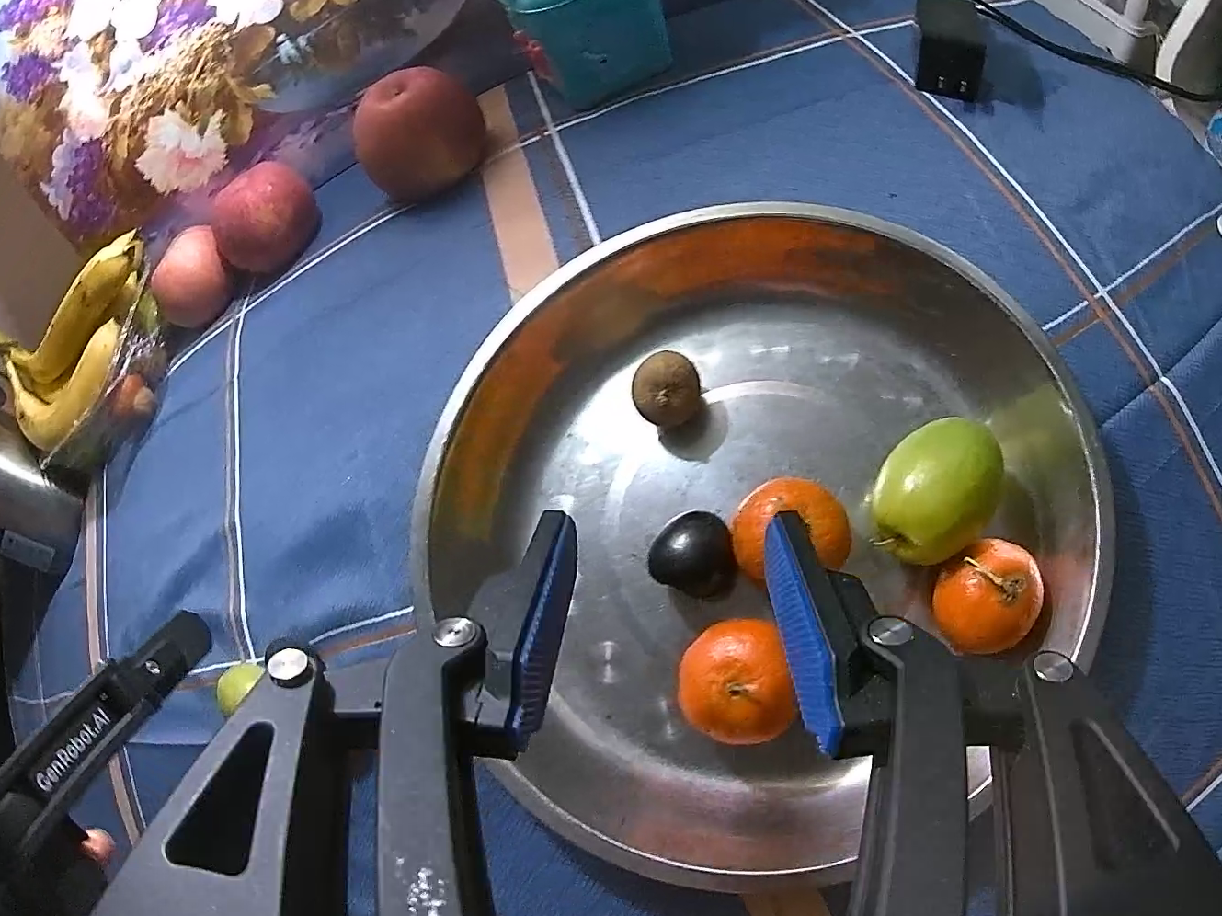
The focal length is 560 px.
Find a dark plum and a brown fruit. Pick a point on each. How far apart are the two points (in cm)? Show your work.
Dark plum: pixel (692, 553), depth: about 17.0 cm
Brown fruit: pixel (667, 387), depth: about 19.4 cm
Offset across the image: about 5.2 cm
Depth offset = 19.4 - 17.0 = 2.4 cm
Distance = sqrt(offset across the image^2 + depth offset^2) = sqrt(5.2^2 + 2.4^2) = 5.7 cm
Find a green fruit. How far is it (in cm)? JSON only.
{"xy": [938, 488], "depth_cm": 14.8}
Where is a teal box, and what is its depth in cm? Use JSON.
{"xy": [591, 17], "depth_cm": 25.4}
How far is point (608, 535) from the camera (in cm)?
20.0
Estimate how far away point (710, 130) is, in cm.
27.5
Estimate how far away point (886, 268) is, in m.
0.197
